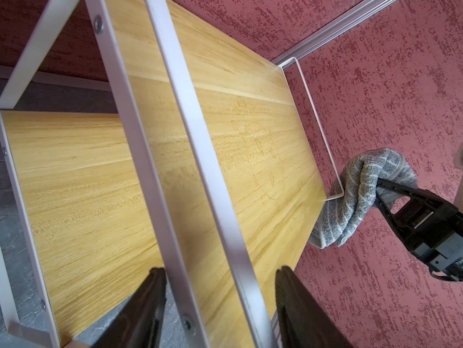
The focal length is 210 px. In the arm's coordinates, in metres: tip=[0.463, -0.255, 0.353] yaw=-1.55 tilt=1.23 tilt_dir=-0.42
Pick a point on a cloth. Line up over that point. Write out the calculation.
Cloth: pixel (353, 198)
Spot straight below the gripper: (213, 277)
Offset right in the picture ≈ 0.241 m
Offset up in the picture ≈ 0.096 m
Picture right, in the arm's axes = (cos(yaw), sin(yaw)) = (cos(-1.55), sin(-1.55)) = (0.021, -1.000)
Picture up, in the arm's axes = (-sin(yaw), cos(yaw)) = (1.000, 0.021)
Move = offset right · picture right + offset up · picture up = 0.241 · (0.021, -1.000) + 0.096 · (1.000, 0.021) = (0.101, -0.239) m
New position = tip + move = (0.463, -0.255) + (0.101, -0.239) = (0.564, -0.494) m
Length of the move = √(0.101² + (-0.239)²) = 0.259 m
Already lined up (within 0.02 m)? 0.259 ≥ 0.02, so no
